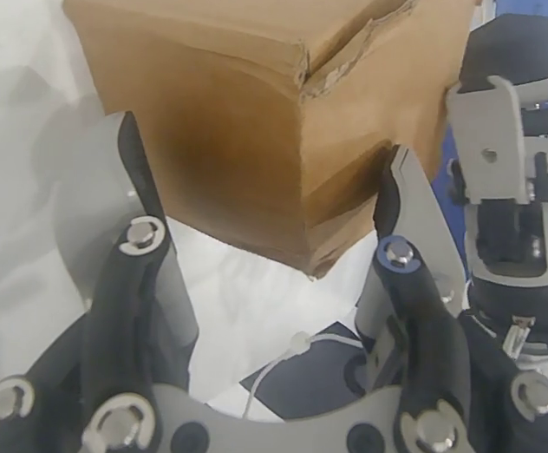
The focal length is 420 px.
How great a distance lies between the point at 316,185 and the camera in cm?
10.8

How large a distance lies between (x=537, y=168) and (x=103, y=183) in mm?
149

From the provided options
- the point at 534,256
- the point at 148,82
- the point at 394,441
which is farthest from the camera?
the point at 534,256

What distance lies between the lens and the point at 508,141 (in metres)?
0.133

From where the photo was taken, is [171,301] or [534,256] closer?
[171,301]

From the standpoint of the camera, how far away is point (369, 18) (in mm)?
103

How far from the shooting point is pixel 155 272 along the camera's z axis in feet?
0.296

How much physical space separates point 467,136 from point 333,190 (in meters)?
0.059

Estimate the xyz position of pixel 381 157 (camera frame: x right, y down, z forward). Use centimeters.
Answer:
(3.4, -2.1, 12.8)

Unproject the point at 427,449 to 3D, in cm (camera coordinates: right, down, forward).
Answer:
(2.1, 3.1, 6.1)

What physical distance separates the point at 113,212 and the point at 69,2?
6.4 cm

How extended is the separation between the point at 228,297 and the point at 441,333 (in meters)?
0.200

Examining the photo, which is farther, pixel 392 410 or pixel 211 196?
pixel 211 196

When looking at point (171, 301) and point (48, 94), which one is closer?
point (171, 301)

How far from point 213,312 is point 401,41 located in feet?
0.646

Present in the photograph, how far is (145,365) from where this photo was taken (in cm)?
7.5

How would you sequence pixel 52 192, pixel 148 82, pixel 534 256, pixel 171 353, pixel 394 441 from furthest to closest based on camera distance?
pixel 534 256 > pixel 52 192 > pixel 148 82 > pixel 171 353 > pixel 394 441

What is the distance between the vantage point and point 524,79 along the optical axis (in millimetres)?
205

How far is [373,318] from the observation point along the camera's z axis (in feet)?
0.312

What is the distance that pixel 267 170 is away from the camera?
107 millimetres

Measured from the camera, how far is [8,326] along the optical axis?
5.51 inches

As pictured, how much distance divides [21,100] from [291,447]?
111mm

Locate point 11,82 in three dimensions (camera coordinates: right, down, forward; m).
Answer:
(-0.073, -0.039, 0.109)
